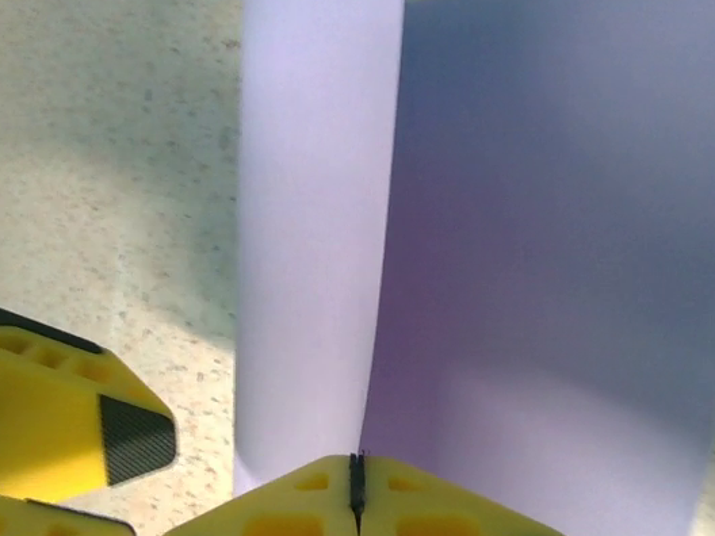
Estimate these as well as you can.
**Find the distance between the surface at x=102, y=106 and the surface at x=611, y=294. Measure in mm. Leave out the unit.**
256

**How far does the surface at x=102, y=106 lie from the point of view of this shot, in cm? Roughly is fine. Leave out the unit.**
27

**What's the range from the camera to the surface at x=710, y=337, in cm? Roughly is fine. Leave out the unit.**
10

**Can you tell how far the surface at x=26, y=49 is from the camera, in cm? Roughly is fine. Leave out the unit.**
35

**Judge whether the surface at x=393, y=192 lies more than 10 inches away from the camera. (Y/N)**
N.

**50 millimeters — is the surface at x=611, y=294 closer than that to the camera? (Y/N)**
N.

